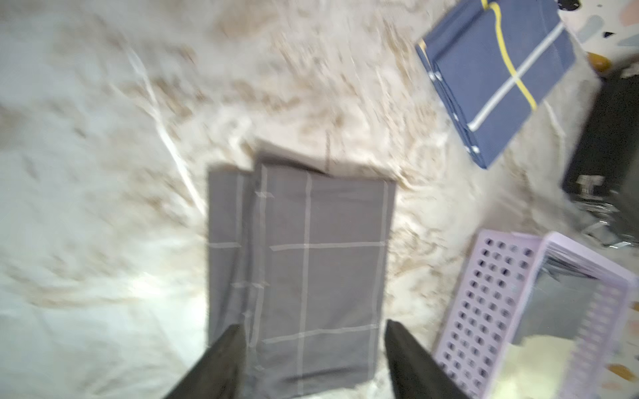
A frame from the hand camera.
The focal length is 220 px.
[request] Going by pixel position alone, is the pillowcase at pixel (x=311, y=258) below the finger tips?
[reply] no
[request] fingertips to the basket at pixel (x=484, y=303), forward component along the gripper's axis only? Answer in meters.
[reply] 0.138 m
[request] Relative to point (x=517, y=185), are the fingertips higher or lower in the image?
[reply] lower
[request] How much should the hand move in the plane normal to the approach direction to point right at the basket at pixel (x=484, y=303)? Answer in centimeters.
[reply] right: 21.5 cm and down: 14.9 cm
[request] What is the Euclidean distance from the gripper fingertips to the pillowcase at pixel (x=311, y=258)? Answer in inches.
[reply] 5.6 in
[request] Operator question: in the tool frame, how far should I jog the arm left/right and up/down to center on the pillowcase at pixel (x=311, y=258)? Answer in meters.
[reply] left: 0.006 m and down: 0.069 m
